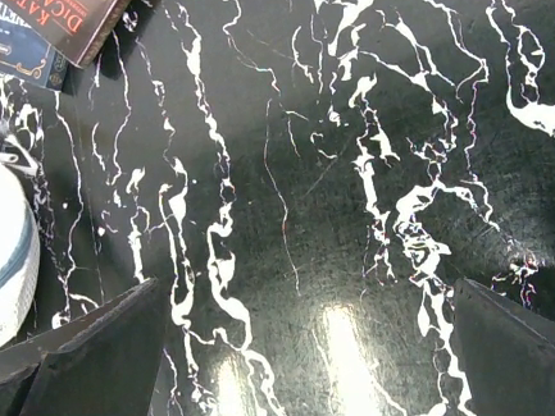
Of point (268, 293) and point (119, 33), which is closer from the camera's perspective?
point (268, 293)

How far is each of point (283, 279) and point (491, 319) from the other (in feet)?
0.712

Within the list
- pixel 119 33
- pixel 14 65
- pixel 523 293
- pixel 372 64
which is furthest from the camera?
pixel 14 65

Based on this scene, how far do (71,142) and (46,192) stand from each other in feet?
0.163

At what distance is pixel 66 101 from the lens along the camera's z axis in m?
0.441

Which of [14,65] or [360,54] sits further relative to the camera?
[14,65]

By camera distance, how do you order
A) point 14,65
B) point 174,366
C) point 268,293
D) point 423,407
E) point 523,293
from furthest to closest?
point 14,65, point 174,366, point 268,293, point 423,407, point 523,293

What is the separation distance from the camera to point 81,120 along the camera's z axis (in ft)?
1.411

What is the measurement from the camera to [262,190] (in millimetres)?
337

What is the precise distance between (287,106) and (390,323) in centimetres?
15.3

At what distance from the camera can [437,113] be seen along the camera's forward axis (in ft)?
0.928

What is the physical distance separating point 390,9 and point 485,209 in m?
0.134

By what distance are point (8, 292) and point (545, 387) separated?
39.3 cm

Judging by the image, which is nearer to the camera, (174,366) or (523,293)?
(523,293)

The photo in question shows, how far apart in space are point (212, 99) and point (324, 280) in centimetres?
15.4

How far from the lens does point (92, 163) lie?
0.420m

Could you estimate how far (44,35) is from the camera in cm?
41.4

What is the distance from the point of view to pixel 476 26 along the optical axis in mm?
276

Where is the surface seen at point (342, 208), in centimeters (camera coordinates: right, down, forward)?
(4.0, 0.0, 30.7)

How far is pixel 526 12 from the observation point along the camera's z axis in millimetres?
263

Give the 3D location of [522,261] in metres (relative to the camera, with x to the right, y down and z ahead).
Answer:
(0.129, 0.028, 0.254)

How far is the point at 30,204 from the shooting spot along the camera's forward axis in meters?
0.454

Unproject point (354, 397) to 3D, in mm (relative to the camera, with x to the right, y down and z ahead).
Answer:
(46, 114, 294)
